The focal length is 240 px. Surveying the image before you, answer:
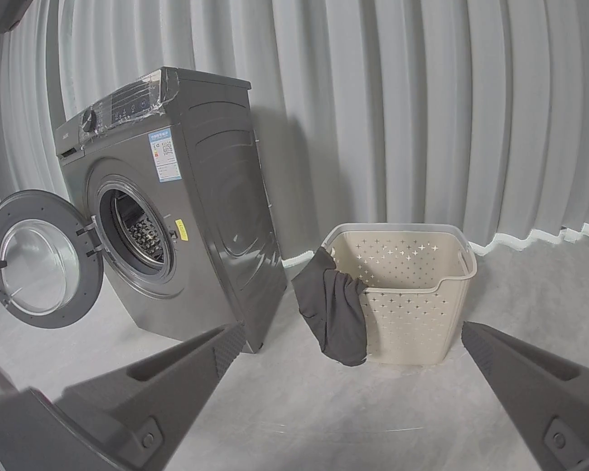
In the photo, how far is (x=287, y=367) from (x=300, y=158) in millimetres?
806

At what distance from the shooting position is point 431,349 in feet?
1.773

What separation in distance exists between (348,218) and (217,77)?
816 mm

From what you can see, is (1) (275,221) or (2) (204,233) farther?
(1) (275,221)

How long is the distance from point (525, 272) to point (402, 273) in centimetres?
64.3

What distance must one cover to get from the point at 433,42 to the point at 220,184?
0.928m

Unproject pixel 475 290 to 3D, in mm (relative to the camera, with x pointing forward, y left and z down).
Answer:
(755, -699, 245)

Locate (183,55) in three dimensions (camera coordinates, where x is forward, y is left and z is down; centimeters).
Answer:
(89.6, 57.0, -80.5)

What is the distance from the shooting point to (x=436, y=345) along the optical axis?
20.76 inches

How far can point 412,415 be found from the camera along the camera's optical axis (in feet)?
1.581

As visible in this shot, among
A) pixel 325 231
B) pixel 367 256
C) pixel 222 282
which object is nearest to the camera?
pixel 222 282

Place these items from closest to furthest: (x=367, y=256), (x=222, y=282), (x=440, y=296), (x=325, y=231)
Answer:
1. (x=440, y=296)
2. (x=222, y=282)
3. (x=367, y=256)
4. (x=325, y=231)

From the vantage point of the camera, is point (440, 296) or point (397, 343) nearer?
point (440, 296)

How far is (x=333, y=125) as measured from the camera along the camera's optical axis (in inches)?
36.68

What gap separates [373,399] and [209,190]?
693 millimetres

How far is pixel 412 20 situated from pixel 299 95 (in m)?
0.534

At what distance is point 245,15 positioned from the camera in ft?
2.359

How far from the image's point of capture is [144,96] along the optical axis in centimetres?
42.6

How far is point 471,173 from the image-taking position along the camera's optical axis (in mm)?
831

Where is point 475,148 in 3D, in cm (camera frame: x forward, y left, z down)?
(77.6, -76.7, -36.8)

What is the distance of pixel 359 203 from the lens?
103.3cm

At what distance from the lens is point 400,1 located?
0.541m

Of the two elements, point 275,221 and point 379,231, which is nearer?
point 379,231
